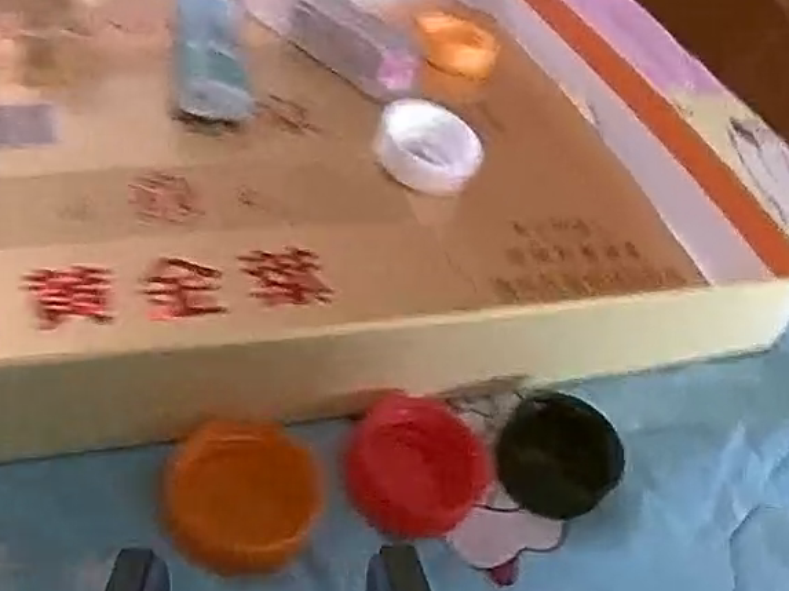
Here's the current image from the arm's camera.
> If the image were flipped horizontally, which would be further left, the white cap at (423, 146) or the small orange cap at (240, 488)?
the white cap
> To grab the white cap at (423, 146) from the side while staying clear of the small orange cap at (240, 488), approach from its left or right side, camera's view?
right
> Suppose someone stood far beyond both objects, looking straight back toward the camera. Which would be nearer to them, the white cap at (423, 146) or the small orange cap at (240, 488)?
the white cap
